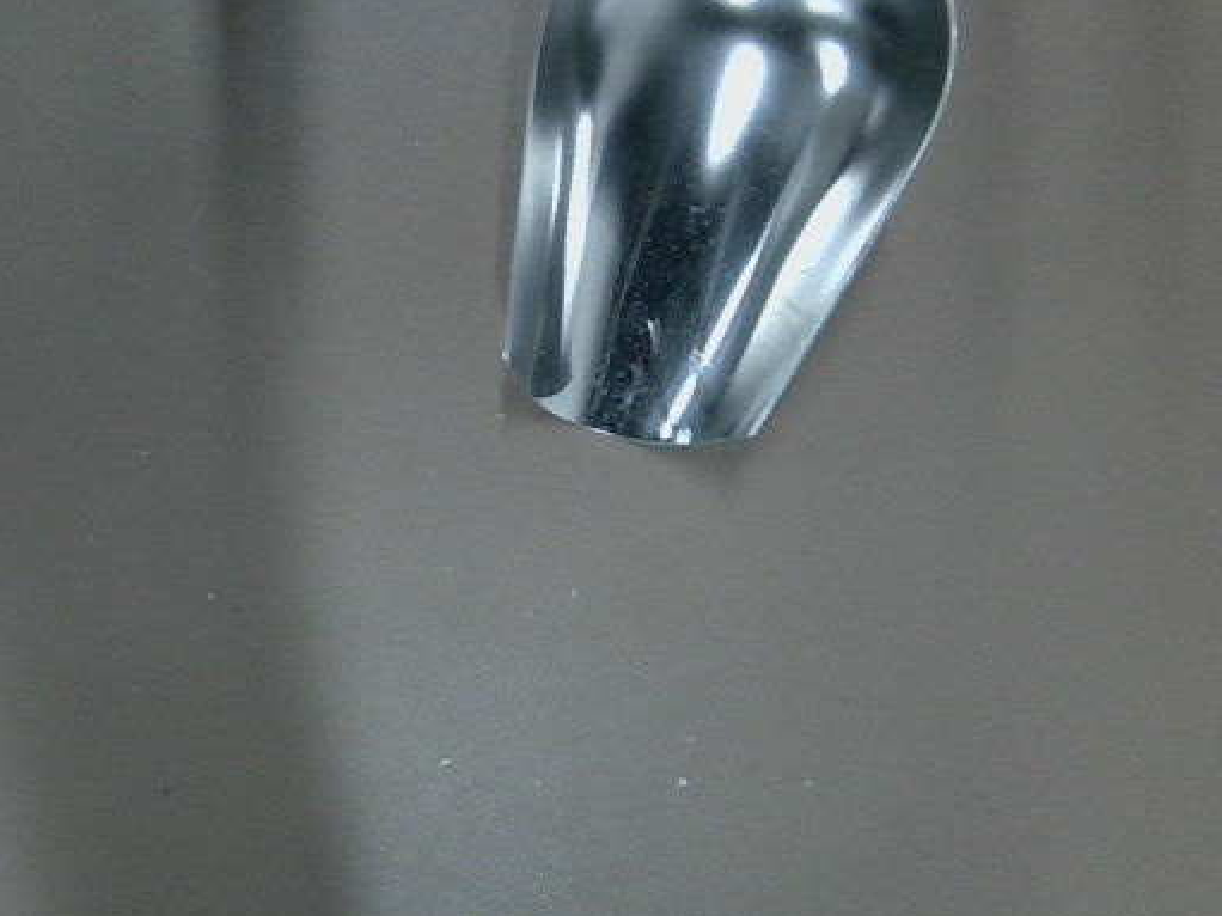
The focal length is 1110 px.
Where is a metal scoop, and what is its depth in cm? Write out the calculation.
Pixel: (732, 154)
Edge pixels: (531, 86), (899, 191)
Apparent span = sqrt((899 - 531)**2 + (191 - 86)**2) = 383 px
True span ~ 9.6 cm
Depth = focal length * true span / apparent span = 1110 * 9.6 / 383 = 27.8 cm
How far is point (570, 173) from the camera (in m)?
0.282
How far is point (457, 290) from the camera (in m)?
0.304
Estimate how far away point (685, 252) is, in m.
0.284
